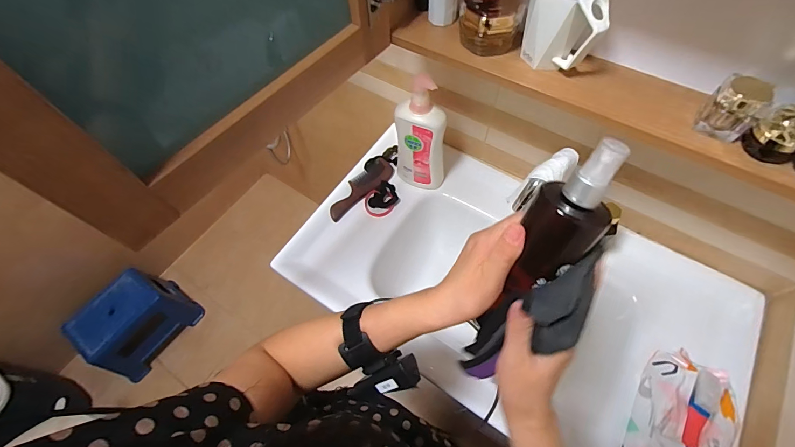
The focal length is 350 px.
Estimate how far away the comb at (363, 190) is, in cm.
80.6
